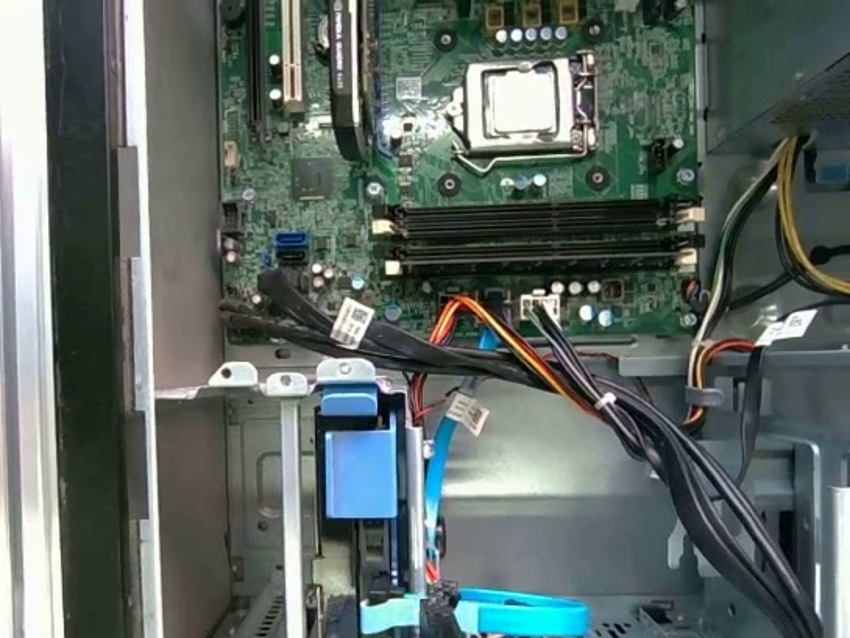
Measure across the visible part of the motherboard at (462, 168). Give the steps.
Actual size ≈ 24.4 cm
Edge pixels: (222, 168), (697, 168)
Apparent size = 697 − 222 = 475 px
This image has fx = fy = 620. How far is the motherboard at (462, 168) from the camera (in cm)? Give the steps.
Distance from the camera = focal length × actual size ÷ apparent size = 620 × 24.4 ÷ 475 = 31.8 cm
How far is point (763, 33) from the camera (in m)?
0.27
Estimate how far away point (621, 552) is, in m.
0.33
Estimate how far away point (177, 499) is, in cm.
25.5
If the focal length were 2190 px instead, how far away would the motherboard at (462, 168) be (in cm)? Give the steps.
Distance from the camera = focal length × actual size ÷ apparent size = 2190 × 24.4 ÷ 475 = 112.5 cm
